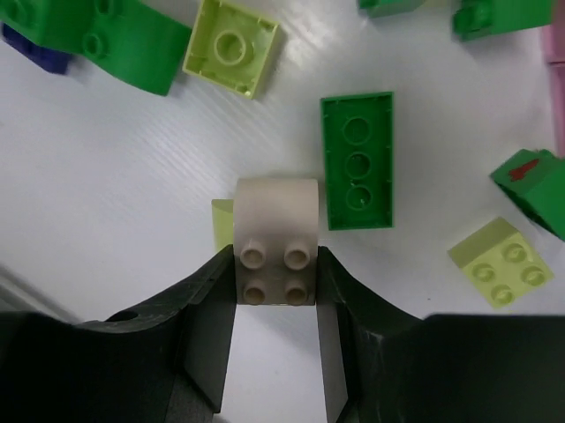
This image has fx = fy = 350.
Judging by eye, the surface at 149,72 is 14.7 centimeters from the camera.
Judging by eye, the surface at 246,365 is 23.0 centimeters from the camera.
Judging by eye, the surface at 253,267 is 12.7 centimeters from the camera.
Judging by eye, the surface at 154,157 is 18.6 centimeters from the camera.
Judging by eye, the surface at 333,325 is 7.8 centimeters from the camera.
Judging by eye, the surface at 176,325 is 6.9 centimeters from the camera.
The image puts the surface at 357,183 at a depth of 16.9 centimeters.
